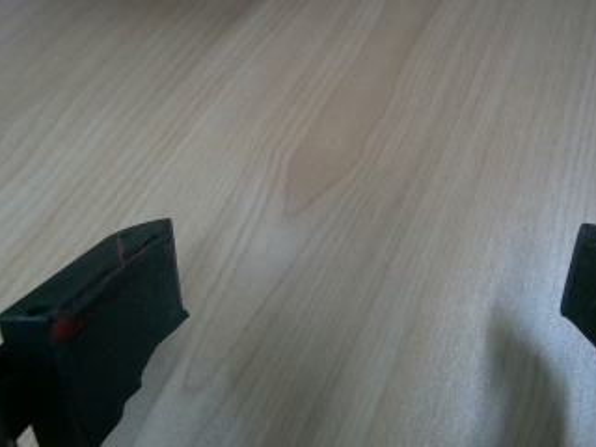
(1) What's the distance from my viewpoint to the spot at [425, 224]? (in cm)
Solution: 12.3cm
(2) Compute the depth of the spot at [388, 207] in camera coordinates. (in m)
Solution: 0.128m
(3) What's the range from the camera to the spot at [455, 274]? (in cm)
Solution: 11.3cm
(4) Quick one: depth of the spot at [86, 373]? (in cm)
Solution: 6.4cm
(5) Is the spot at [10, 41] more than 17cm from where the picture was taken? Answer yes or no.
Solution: Yes
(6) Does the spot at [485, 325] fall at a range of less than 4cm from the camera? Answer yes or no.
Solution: No
